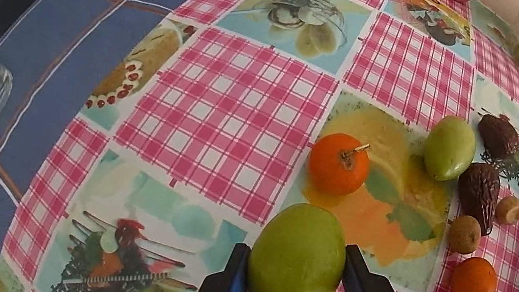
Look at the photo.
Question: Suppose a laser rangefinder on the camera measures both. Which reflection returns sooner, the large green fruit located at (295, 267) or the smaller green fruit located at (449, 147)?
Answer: the large green fruit

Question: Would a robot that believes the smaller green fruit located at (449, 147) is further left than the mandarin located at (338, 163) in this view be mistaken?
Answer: yes

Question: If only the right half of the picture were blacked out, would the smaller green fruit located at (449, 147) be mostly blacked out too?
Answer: yes

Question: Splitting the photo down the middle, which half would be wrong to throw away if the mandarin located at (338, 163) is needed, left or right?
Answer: right

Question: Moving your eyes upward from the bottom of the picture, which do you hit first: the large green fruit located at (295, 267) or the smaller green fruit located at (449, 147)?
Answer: the large green fruit

